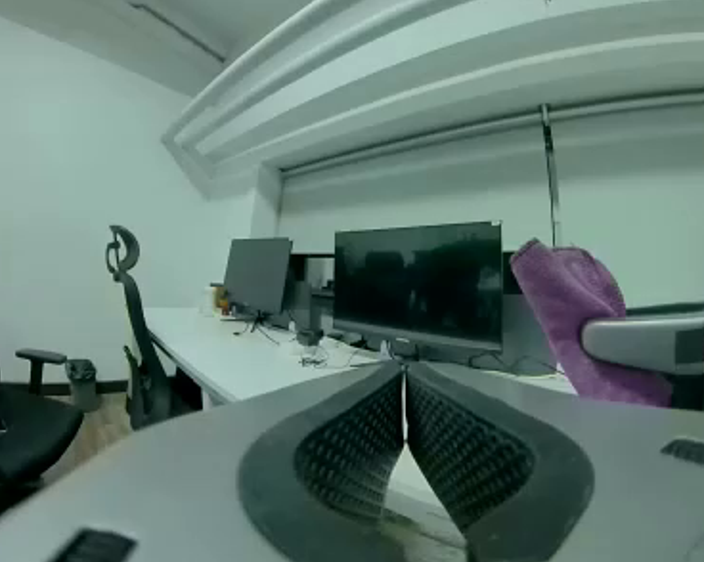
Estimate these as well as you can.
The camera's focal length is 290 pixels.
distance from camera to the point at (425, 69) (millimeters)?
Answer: 1040 mm
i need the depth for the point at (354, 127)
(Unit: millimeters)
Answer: 1340 mm
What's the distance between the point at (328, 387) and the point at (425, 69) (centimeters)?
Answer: 139.5 cm
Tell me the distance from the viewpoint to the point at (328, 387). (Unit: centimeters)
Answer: 9.0 cm
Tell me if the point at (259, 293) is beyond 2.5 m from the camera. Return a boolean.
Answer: false
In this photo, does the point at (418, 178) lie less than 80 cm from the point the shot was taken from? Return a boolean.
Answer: false
